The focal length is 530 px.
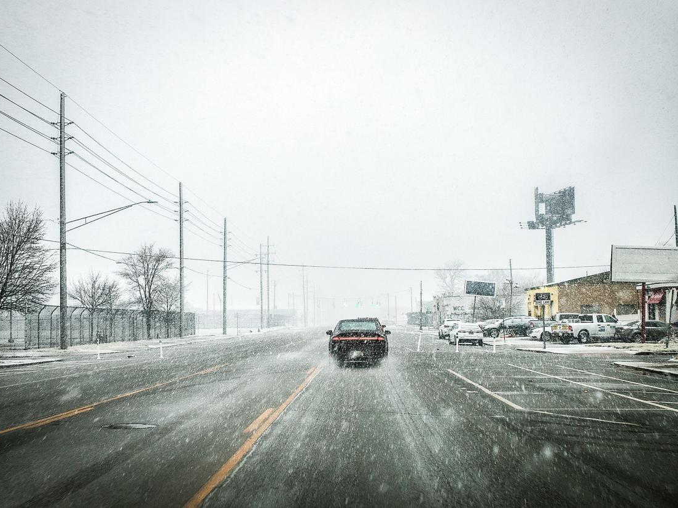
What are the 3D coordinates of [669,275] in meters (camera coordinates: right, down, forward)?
(19.78, 1.28, 31.64)

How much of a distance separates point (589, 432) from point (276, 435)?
457 cm

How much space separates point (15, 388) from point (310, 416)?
934 cm

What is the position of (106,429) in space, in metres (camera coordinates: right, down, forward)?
(-3.49, 2.65, 8.01)

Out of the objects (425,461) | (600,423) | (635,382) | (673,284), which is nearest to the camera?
(425,461)

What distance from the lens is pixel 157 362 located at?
71.7 ft

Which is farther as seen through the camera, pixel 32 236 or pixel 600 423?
pixel 32 236

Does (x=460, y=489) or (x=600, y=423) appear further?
(x=600, y=423)

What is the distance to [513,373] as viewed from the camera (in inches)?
641

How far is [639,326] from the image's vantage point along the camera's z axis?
3362 centimetres

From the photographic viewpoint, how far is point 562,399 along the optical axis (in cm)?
1112

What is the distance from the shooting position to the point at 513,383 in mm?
13705

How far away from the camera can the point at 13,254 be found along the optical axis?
32.5 metres

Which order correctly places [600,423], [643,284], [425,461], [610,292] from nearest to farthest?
[425,461] → [600,423] → [643,284] → [610,292]

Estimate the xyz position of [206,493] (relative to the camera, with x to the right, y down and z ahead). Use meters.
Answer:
(-1.24, 2.25, 4.98)

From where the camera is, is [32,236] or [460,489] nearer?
[460,489]

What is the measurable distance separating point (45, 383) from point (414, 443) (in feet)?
40.2

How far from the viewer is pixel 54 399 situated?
11.4m

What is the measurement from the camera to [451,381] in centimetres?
1376

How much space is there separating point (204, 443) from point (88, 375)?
11670 millimetres

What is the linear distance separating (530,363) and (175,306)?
5674cm

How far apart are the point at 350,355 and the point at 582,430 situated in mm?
10939

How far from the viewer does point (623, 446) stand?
22.7ft
